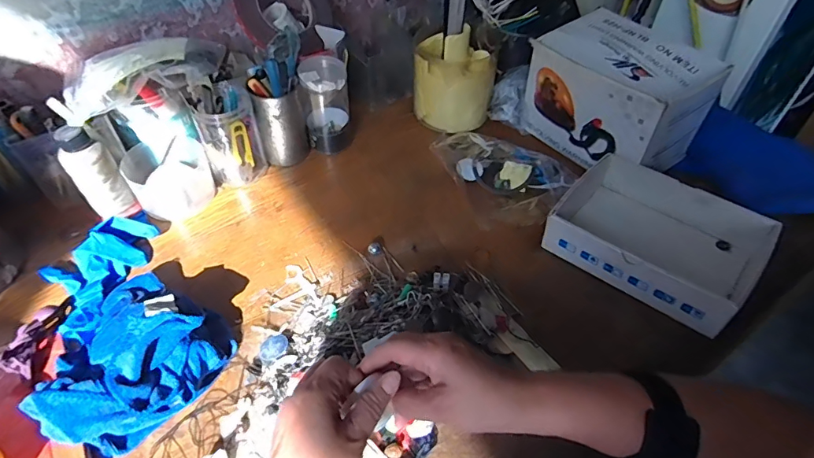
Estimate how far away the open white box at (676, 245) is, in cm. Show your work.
Edges: (567, 190), (755, 286)
Real size: about 24.6 cm
Size in pixels = sqrt((755 - 567)^2 + (286 - 190)^2) = 211 px
Focal length: about 460 px
Distance from the camera = focal length * real size / size in pixels = 460 * 24.6 / 211 = 53.6 cm
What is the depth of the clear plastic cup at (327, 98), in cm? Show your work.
Edges: (319, 54), (336, 153)
Real size: about 14.2 cm
Size in pixels = sqrt((336 - 319)^2 + (153 - 54)^2) = 100 px
Distance from the camera = focal length * real size / size in pixels = 460 * 14.2 / 100 = 65.3 cm
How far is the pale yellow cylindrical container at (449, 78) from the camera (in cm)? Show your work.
Edges: (465, 24), (465, 131)
Real size: about 16.6 cm
Size in pixels = 131 - 24 = 107 px
Distance from the camera = focal length * real size / size in pixels = 460 * 16.6 / 107 = 71.4 cm
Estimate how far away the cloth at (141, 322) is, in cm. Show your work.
Edges: (46, 438), (211, 310)
Real size: about 20.9 cm
Size in pixels = sqrt((211 - 46)^2 + (438 - 310)^2) = 209 px
Distance from the camera = focal length * real size / size in pixels = 460 * 20.9 / 209 = 46.0 cm
